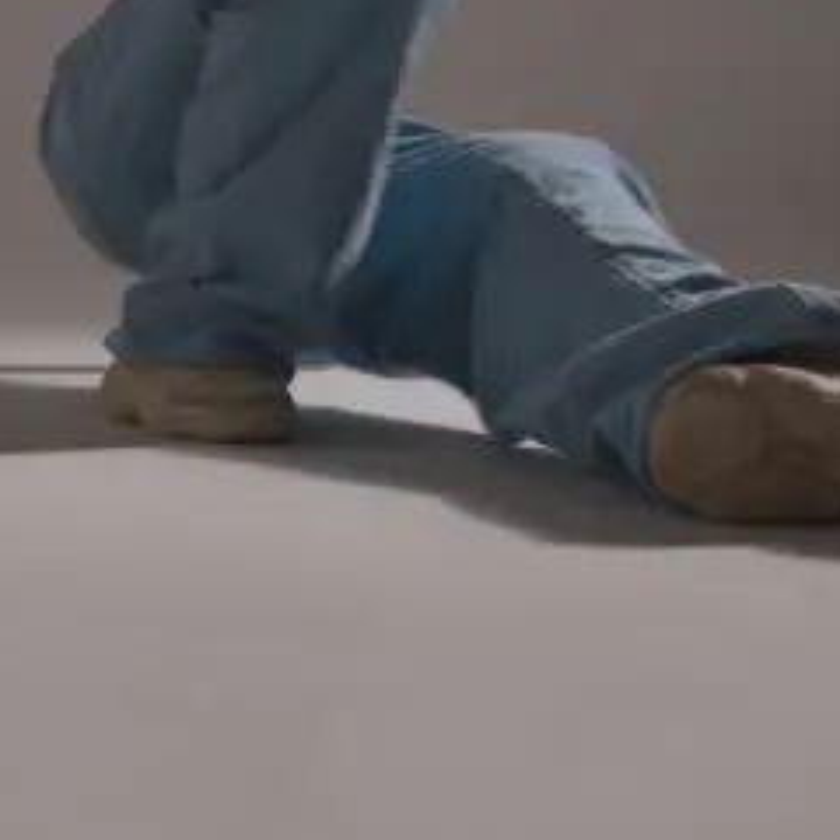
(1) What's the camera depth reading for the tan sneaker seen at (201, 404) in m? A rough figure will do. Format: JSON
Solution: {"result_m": 3.5}
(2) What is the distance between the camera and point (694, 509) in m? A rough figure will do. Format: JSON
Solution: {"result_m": 3.1}
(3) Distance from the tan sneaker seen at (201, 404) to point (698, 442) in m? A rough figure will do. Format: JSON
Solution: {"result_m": 0.6}
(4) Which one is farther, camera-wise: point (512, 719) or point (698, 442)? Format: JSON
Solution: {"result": "point (698, 442)"}
